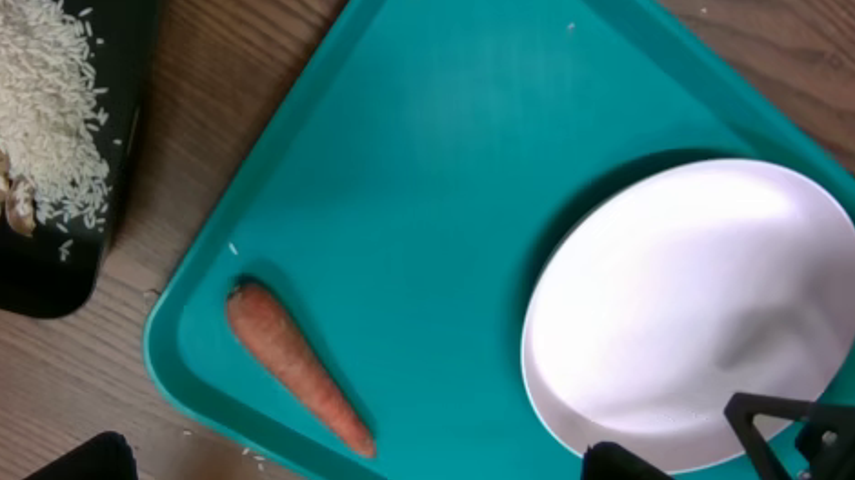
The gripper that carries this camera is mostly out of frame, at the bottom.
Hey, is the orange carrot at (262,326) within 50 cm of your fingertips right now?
yes
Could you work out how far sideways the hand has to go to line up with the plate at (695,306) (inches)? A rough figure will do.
I'd say 7 in to the right.
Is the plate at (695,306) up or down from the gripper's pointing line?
Go down.
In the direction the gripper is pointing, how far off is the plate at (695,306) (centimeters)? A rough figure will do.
Around 21 cm forward.
